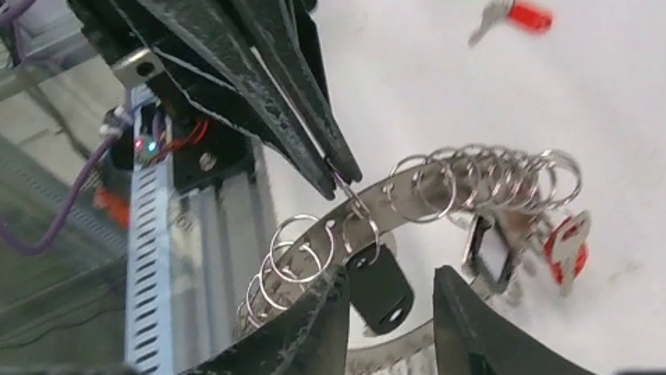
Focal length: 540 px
Input: how far in front of the tool tip is the black tag at (383,296), along the approach
Report lengths in centimetres. Roughly is fine.
Output: 2 centimeters.
